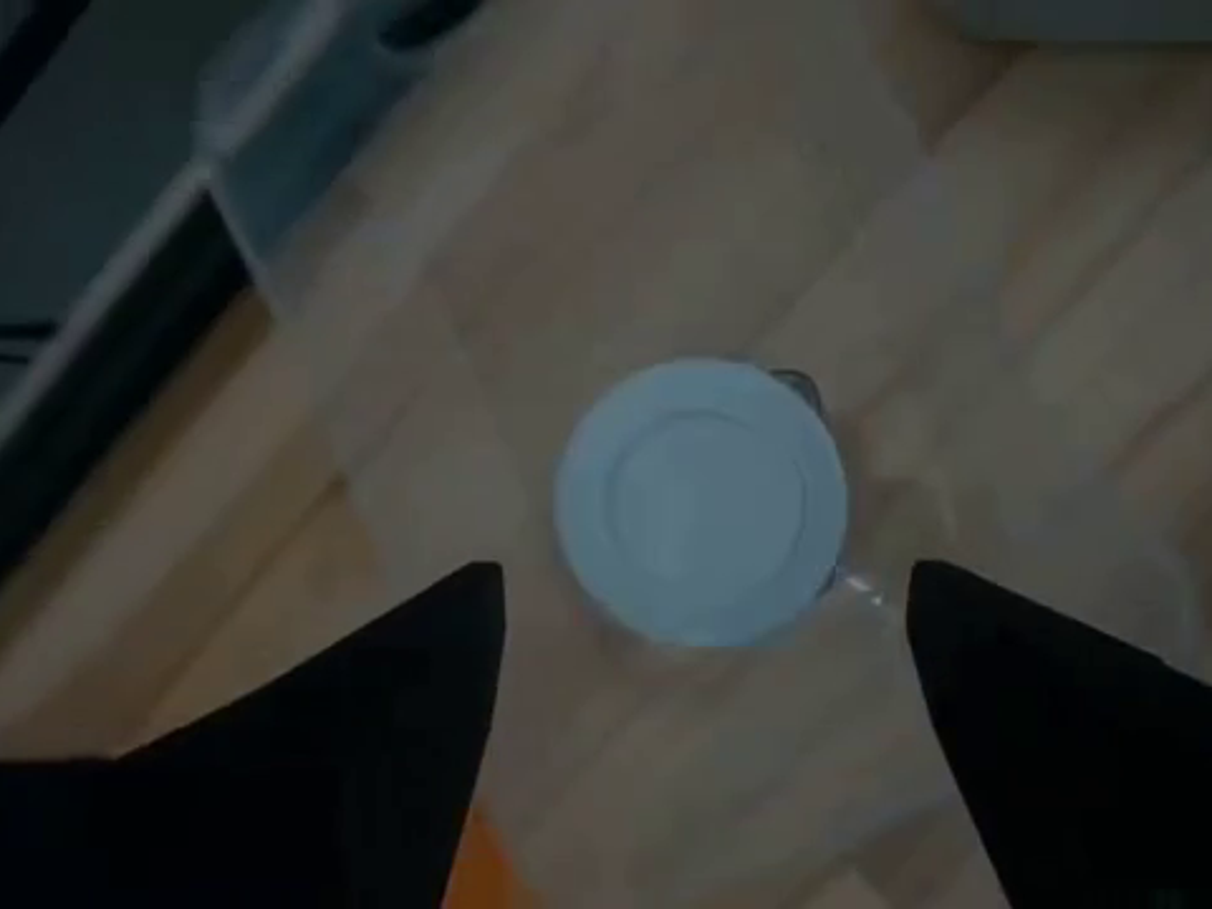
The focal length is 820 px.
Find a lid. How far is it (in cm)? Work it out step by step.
Pixel: (705, 501)
Endpoints: (554, 502), (847, 502)
Size in pixels = 847 - 554 = 293 px
Physical size ≈ 4.5 cm
Distance = focal length · physical size / size in pixels = 820 · 4.5 / 293 = 12.6 cm
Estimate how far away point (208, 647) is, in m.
0.262
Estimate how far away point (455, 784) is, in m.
0.085
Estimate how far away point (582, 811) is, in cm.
24.4
